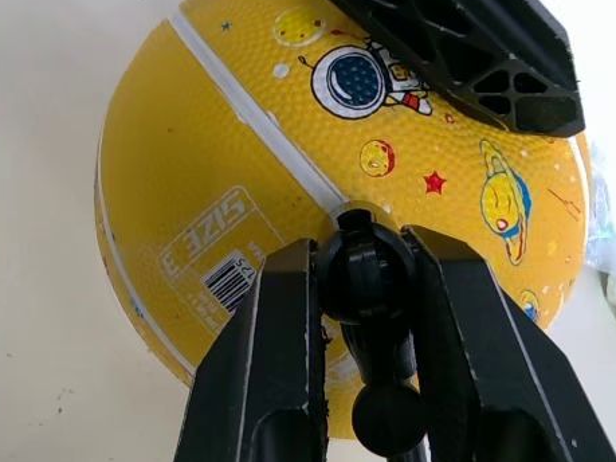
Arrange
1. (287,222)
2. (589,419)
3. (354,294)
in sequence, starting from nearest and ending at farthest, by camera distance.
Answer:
(589,419) → (354,294) → (287,222)

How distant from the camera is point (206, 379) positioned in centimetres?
6.5

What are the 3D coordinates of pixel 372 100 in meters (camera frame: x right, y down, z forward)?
(0.014, -0.028, 0.113)

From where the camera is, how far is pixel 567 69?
10.8cm

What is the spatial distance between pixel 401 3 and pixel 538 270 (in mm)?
69

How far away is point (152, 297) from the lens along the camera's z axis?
0.122m

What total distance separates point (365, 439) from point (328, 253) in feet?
0.103

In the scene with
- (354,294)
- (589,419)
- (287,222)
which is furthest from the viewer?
(287,222)

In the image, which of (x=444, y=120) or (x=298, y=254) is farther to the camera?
(x=444, y=120)

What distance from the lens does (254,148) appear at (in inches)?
4.37

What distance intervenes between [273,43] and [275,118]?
0.019 meters

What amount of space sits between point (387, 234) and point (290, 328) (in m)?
0.029

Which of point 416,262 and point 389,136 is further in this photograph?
point 389,136

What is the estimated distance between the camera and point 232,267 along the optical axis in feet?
0.363

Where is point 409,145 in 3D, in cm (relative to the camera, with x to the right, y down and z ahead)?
(2.2, -1.8, 11.3)

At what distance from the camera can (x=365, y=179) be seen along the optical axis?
0.110m

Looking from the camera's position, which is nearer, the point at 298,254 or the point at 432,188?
the point at 298,254

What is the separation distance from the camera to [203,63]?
11.9 centimetres

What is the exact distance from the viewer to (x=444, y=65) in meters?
0.110

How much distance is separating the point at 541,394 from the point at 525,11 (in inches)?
3.02

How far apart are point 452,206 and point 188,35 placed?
73 millimetres

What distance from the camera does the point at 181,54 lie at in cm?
12.2

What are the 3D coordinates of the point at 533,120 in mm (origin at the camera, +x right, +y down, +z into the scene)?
(51, -25, 118)
